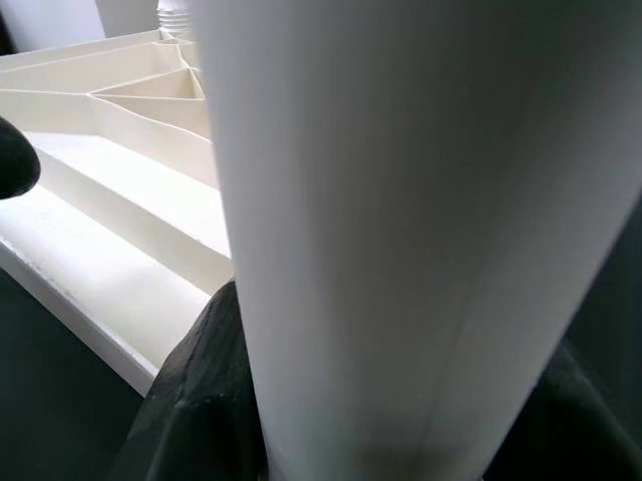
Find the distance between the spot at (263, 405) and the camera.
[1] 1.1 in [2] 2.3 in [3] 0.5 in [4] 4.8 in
2
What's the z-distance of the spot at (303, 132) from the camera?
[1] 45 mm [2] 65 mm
1
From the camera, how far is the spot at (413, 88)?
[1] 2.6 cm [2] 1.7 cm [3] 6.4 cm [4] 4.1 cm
4
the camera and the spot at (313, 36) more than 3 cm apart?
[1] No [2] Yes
2
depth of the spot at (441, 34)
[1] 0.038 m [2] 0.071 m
1
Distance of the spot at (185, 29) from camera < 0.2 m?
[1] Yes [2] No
2
